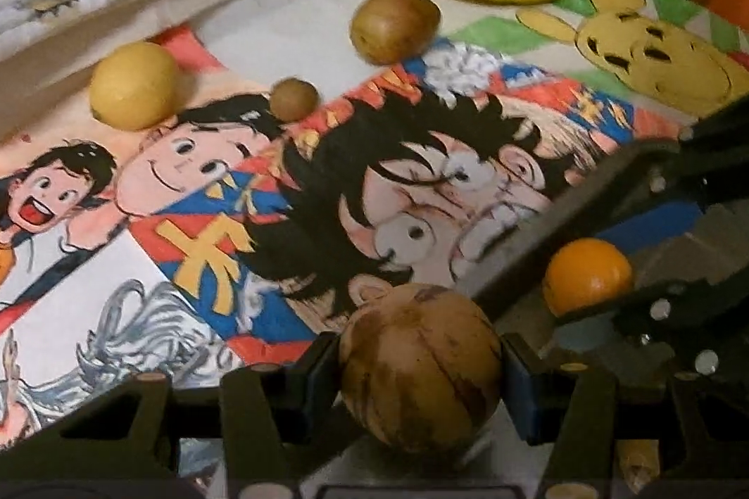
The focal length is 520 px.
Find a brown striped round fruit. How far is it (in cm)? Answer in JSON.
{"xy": [419, 351], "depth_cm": 13.0}
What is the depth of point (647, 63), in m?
0.374
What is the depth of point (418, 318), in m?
0.136
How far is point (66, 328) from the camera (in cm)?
19.9
